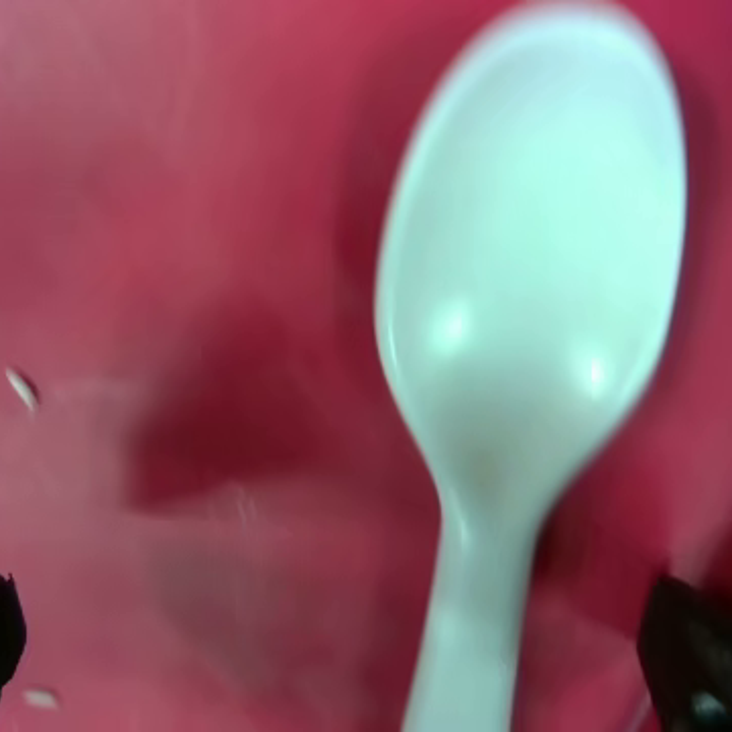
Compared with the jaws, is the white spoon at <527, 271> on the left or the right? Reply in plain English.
To grasp the white spoon at <527, 271>, the jaws have to slide right.
